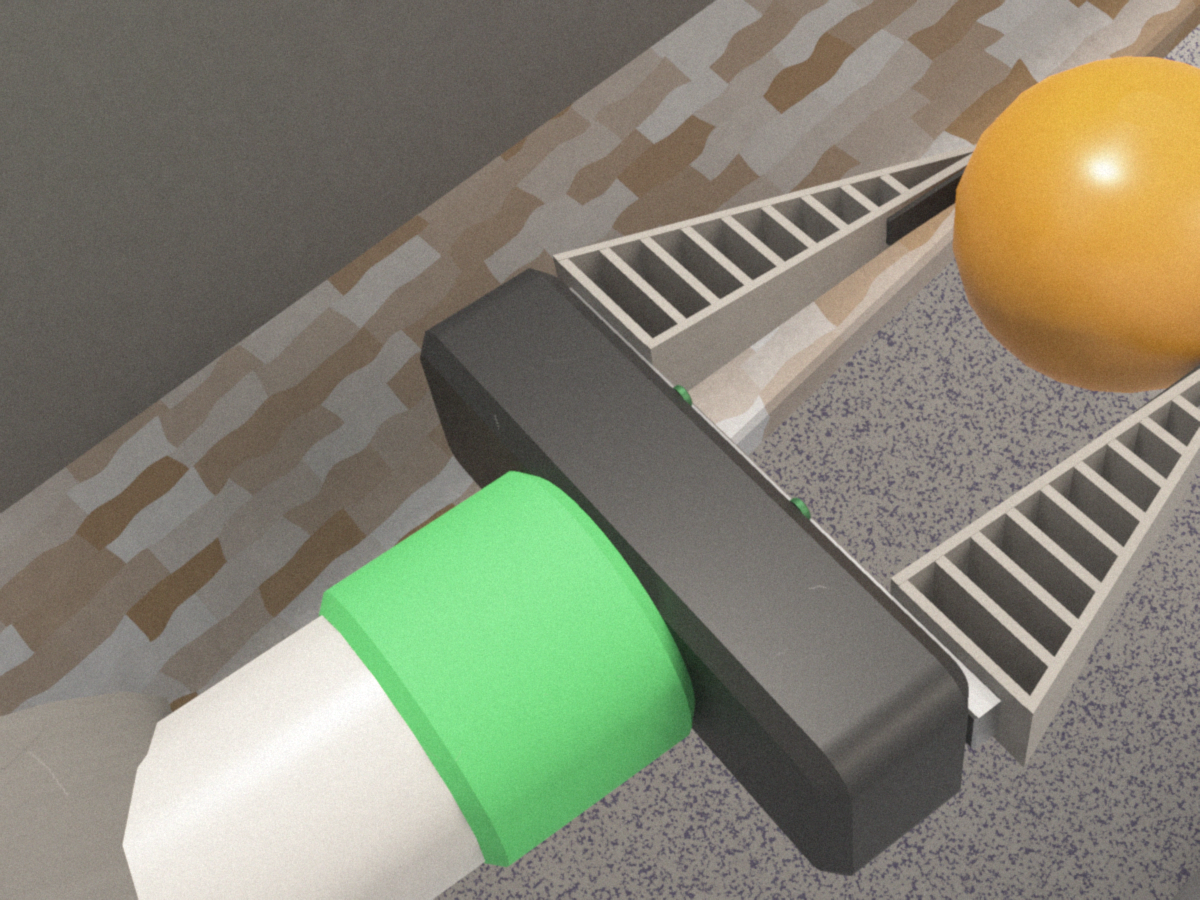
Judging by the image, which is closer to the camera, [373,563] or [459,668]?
[459,668]

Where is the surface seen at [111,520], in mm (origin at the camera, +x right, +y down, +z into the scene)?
(-126, 18, 430)

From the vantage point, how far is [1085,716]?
1.089 meters

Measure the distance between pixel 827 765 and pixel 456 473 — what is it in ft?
0.639

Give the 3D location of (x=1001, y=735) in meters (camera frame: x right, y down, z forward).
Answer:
(0.069, 0.049, 0.287)

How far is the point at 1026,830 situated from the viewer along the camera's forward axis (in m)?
1.067

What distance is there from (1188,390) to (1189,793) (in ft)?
2.760

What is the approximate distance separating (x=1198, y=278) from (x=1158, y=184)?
0.019 m

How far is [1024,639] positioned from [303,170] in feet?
0.683

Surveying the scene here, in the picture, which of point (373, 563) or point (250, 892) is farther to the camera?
point (373, 563)

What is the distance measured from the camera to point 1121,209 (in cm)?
30.6

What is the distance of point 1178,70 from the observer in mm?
322

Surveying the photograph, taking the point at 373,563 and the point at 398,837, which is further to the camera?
the point at 373,563

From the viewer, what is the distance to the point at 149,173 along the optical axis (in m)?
0.354

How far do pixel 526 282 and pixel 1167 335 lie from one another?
0.122 meters

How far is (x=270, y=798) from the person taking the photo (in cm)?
26.4

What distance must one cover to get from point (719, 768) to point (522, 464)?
2.638ft

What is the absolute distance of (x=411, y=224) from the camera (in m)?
0.456

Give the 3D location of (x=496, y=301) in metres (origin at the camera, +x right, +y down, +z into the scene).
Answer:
(-0.020, -0.029, 0.325)

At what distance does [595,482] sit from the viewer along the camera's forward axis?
29.6 cm

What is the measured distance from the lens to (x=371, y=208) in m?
0.436
